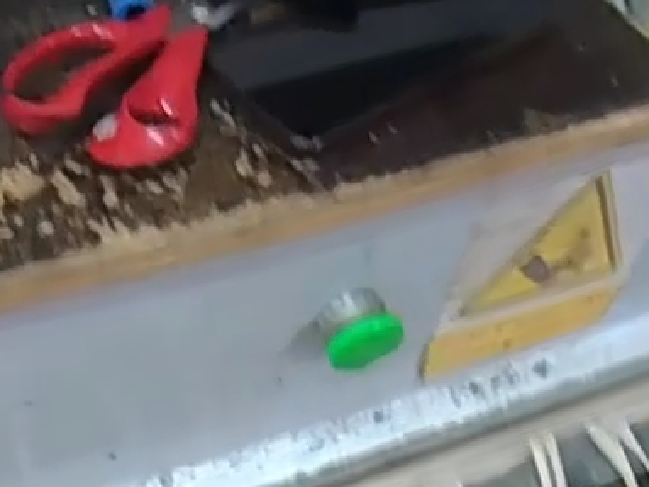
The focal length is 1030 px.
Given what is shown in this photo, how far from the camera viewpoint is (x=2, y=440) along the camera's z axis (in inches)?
23.88

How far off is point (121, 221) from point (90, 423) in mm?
267

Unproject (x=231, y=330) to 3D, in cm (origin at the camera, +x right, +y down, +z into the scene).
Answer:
(-5.9, 5.4, 64.9)

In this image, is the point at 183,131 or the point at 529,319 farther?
the point at 529,319

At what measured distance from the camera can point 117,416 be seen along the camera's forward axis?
63.3 cm

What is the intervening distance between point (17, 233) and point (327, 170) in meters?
0.13

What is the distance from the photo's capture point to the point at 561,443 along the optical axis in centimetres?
68.5

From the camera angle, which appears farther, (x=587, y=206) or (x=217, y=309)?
(x=217, y=309)

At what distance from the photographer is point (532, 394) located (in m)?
0.63

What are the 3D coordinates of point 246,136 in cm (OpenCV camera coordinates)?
(-3.4, -4.6, 43.8)

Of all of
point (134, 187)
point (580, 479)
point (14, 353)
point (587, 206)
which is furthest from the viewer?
point (580, 479)

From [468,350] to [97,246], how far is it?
0.28 m

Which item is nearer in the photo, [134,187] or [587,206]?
[134,187]

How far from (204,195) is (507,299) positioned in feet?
0.71

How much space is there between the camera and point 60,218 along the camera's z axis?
39.7 centimetres

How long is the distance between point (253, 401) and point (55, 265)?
283 mm

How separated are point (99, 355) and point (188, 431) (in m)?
0.07

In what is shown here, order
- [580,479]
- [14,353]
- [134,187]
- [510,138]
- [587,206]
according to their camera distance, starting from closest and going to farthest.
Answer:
[134,187]
[510,138]
[587,206]
[14,353]
[580,479]

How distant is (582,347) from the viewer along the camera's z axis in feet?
2.15

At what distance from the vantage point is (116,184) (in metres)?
0.41

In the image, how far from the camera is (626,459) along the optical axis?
0.67 meters

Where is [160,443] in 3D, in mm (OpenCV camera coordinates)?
(-103, 125, 640)

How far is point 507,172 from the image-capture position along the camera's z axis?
46.0 cm
